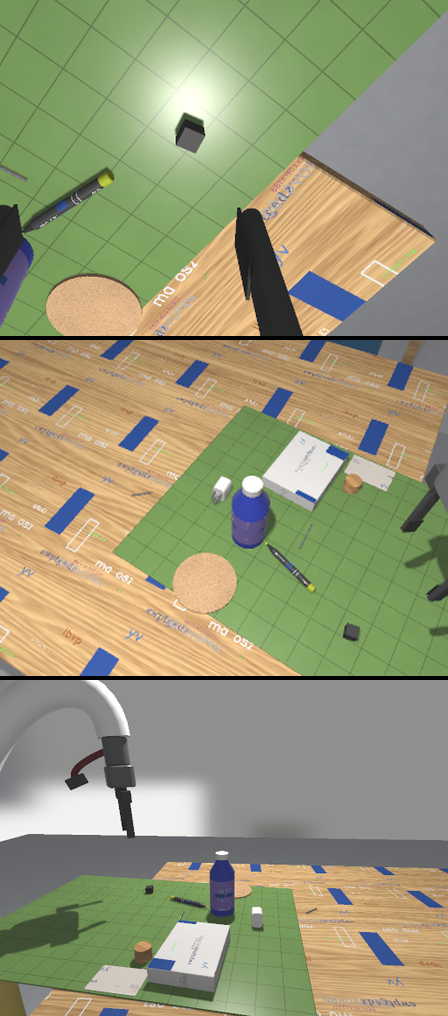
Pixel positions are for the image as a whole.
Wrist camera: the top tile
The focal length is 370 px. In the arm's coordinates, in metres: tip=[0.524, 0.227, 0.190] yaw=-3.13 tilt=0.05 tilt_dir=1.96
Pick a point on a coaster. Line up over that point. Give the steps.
Coaster: pixel (94, 306)
Going straight down, the gripper lands at: (153, 82)
Gap right in the image ≈ -0.068 m
Gap up in the image ≈ -0.250 m
Image right, in the arm's axes = (cos(yaw), sin(yaw)) = (cos(-3.13), sin(-3.13)) = (-1.000, -0.012)
Image up, in the arm's axes = (-sin(yaw), cos(yaw)) = (0.012, -1.000)
Move = gap right · image right + gap up · image up = -0.068 · (-1.000, -0.012) + (-0.250) · (0.012, -1.000) = (0.065, 0.251) m
Goal = tip + move = (0.524, 0.227) + (0.065, 0.251) = (0.589, 0.478) m
Length of the move = √(0.065² + 0.251²) = 0.259 m
Lined up to begin with (within 0.02 m)? 0.259 ≥ 0.02, so no
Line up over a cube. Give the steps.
Cube: pixel (190, 136)
Going straight down, the gripper lands at: (153, 82)
Gap right in the image ≈ 0.031 m
Gap up in the image ≈ -0.040 m
Image right, in the arm's axes = (cos(yaw), sin(yaw)) = (cos(-3.13), sin(-3.13)) = (-1.000, -0.012)
Image up, in the arm's axes = (-sin(yaw), cos(yaw)) = (0.012, -1.000)
Move = gap right · image right + gap up · image up = 0.031 · (-1.000, -0.012) + (-0.040) · (0.012, -1.000) = (-0.031, 0.040) m
Goal = tip + move = (0.524, 0.227) + (-0.031, 0.040) = (0.493, 0.267) m
Length of the move = √((-0.031)² + 0.040²) = 0.051 m
Lined up to begin with (within 0.02 m)? 0.051 ≥ 0.02, so no
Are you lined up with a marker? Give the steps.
Marker: pixel (71, 201)
Going straight down, the gripper lands at: (153, 82)
Gap right in the image ≈ -0.076 m
Gap up in the image ≈ -0.109 m
Image right, in the arm's axes = (cos(yaw), sin(yaw)) = (cos(-3.13), sin(-3.13)) = (-1.000, -0.012)
Image up, in the arm's axes = (-sin(yaw), cos(yaw)) = (0.012, -1.000)
Move = gap right · image right + gap up · image up = -0.076 · (-1.000, -0.012) + (-0.109) · (0.012, -1.000) = (0.075, 0.110) m
Goal = tip + move = (0.524, 0.227) + (0.075, 0.110) = (0.599, 0.337) m
Length of the move = √(0.075² + 0.110²) = 0.133 m
Lined up (within 0.02 m)? 0.133 ≥ 0.02, so no
